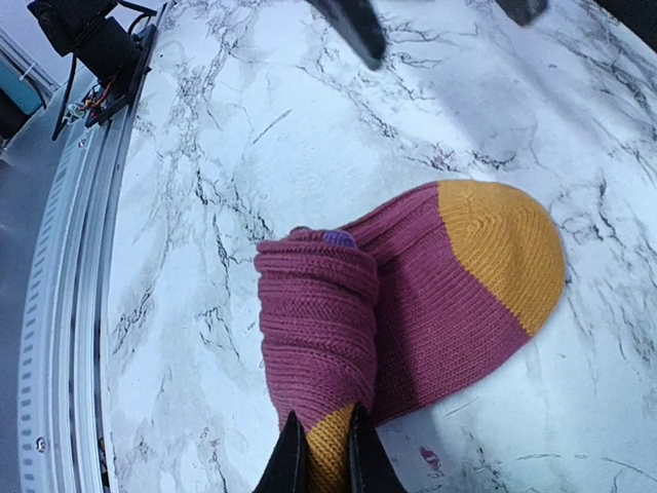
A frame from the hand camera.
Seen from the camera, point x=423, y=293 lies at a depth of 11.0 centimetres.
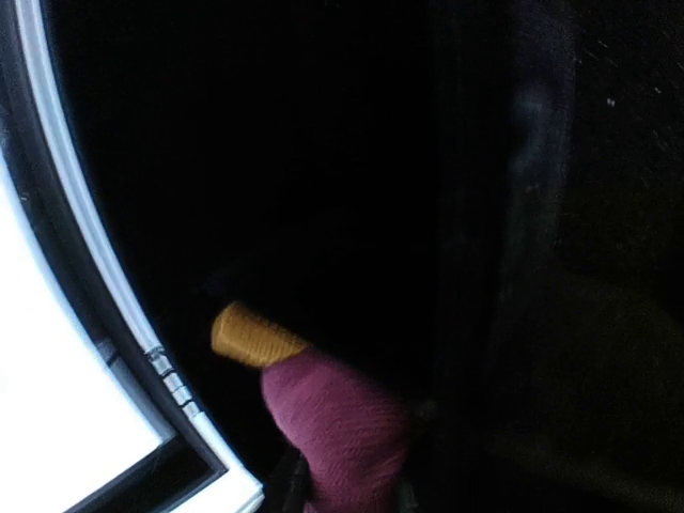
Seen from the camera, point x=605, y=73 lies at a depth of 5.4 centimetres.
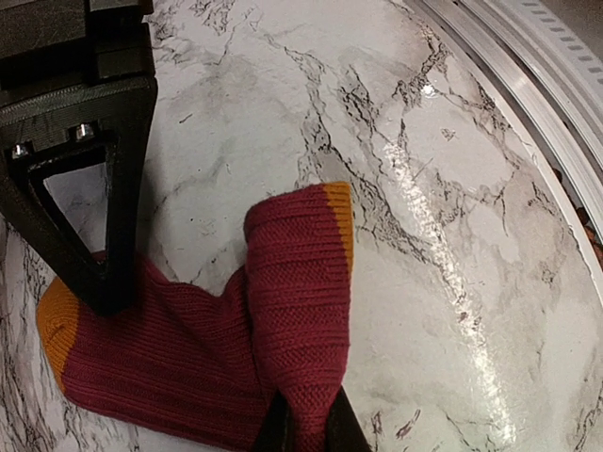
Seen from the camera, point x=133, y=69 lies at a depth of 7.5 centimetres.
